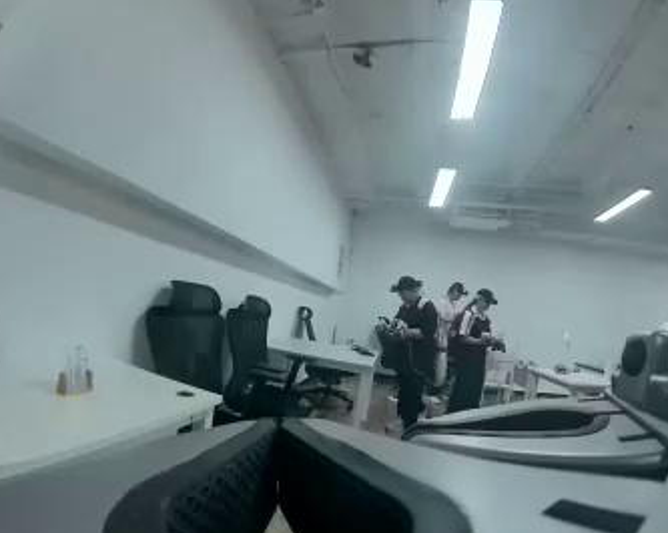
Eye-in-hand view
The straight-line distance between the surface at (340, 143) and the holder at (77, 379) is 3.44 meters.
The distance between the camera and the holder at (77, 379) comes out to 0.63 meters.
The surface at (147, 127) and the surface at (430, 155) sit about 3.40 meters from each other.
Between the surface at (147, 127) and the surface at (303, 181), the one that lies farther from the camera is the surface at (303, 181).
Relative to the camera, the surface at (119, 305) sits at a depth of 1.09 meters.
